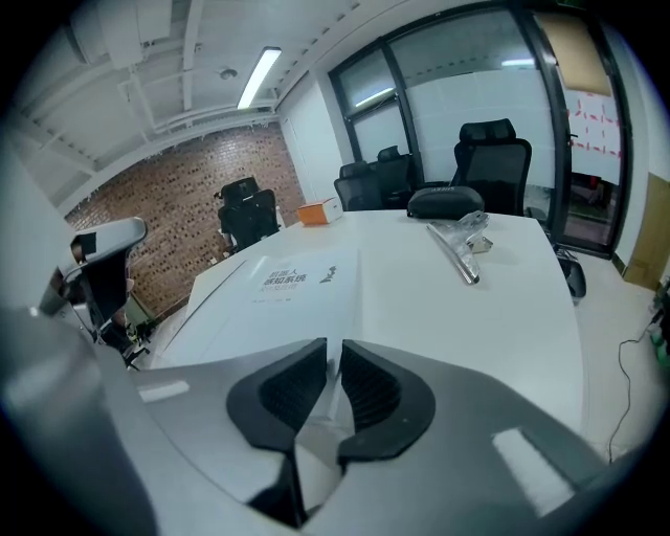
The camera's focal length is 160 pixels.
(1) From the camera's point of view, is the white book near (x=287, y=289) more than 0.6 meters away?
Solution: no
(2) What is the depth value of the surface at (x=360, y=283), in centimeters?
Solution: About 20.2 centimeters.
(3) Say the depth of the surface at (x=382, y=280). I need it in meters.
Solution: Its depth is about 0.196 meters.
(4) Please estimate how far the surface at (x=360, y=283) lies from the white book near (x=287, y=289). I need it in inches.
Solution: It's about 4.3 inches.
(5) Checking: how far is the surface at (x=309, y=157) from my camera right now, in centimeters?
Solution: It's 246.3 centimeters away.
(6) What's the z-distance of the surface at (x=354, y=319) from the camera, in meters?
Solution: It's roughly 0.153 meters from the lens.
